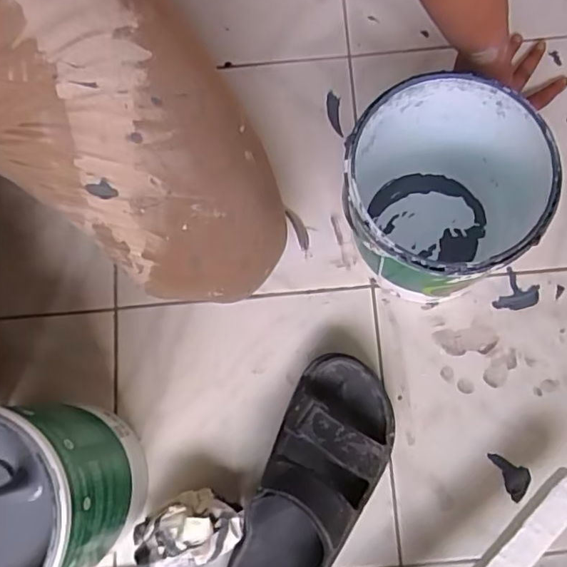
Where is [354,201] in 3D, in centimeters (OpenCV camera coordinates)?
(6.2, -7.0, 46.1)

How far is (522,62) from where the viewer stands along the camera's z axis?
650mm

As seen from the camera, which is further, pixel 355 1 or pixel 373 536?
pixel 355 1

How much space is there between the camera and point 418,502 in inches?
23.28

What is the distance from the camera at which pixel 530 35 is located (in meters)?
0.668

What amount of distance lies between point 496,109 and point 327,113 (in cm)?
24.5

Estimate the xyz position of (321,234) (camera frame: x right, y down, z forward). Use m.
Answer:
(0.047, -0.060, 0.661)

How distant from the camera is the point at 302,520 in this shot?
55.4cm

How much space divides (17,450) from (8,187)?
356 mm

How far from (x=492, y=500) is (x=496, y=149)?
1.246 ft

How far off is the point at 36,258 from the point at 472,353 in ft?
1.736

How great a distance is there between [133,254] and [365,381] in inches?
10.55

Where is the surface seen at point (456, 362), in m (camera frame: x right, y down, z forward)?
(0.199, 0.090, 0.612)

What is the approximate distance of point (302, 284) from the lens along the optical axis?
0.653 m

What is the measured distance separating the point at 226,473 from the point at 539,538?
1.070 ft

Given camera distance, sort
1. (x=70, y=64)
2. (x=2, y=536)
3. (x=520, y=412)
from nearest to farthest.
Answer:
(x=70, y=64), (x=2, y=536), (x=520, y=412)

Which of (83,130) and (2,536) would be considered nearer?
(83,130)

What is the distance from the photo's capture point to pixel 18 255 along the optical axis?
2.289ft

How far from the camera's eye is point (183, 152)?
1.562 feet

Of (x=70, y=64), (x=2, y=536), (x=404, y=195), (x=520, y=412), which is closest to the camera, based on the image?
(x=70, y=64)

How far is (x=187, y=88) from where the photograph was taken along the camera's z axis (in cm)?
47.5

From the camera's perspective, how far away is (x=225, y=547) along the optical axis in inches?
22.28

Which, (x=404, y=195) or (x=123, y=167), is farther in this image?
(x=404, y=195)
